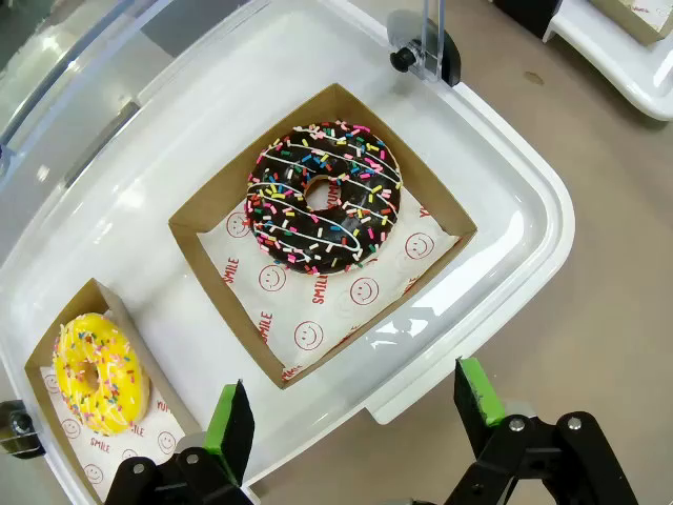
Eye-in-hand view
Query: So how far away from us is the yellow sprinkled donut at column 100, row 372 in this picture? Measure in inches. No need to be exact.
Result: 9 inches
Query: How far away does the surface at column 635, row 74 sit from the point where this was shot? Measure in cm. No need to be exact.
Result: 22 centimeters
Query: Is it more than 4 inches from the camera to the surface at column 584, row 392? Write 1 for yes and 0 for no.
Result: 1
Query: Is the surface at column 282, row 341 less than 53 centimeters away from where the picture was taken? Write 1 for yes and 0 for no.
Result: 1
